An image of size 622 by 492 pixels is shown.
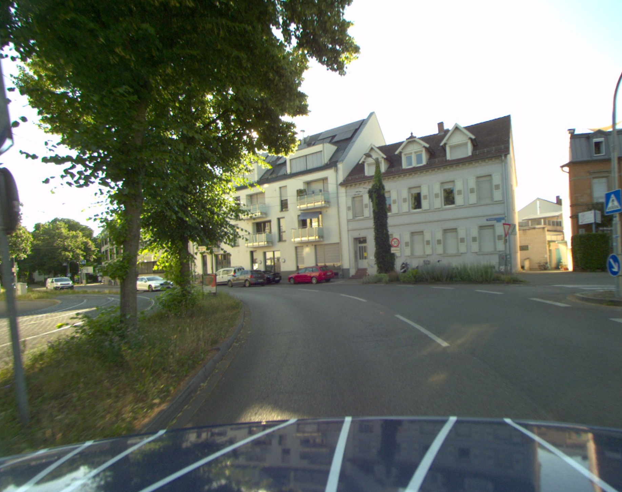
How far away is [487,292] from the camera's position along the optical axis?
1164cm

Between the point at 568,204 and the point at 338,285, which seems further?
the point at 568,204

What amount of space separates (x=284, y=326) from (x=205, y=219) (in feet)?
17.2

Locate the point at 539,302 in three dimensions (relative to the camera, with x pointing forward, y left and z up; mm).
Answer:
(8447, -6885, -1684)

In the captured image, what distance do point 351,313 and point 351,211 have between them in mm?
19197

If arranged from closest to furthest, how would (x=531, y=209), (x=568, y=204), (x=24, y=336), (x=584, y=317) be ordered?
1. (x=584, y=317)
2. (x=24, y=336)
3. (x=568, y=204)
4. (x=531, y=209)

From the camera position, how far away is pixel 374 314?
347 inches

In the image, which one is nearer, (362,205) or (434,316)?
(434,316)

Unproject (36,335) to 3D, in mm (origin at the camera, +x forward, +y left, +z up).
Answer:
(11170, 8812, -2939)

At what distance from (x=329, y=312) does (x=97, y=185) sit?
6.48m

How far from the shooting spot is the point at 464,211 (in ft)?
71.6

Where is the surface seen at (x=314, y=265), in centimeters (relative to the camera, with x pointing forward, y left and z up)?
(2980, -52, -184)

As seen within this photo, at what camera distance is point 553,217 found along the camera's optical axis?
49071mm

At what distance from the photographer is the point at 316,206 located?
1122 inches

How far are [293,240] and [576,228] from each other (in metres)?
23.1

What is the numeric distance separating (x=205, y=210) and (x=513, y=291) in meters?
11.8

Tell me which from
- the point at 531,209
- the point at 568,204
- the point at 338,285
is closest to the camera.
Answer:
the point at 338,285

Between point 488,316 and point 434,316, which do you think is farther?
point 434,316

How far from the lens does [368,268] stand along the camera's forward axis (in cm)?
2627

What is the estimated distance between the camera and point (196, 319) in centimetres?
927

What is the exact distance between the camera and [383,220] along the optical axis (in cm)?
2033

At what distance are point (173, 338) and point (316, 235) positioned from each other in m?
21.9

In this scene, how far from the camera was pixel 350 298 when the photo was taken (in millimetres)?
12533
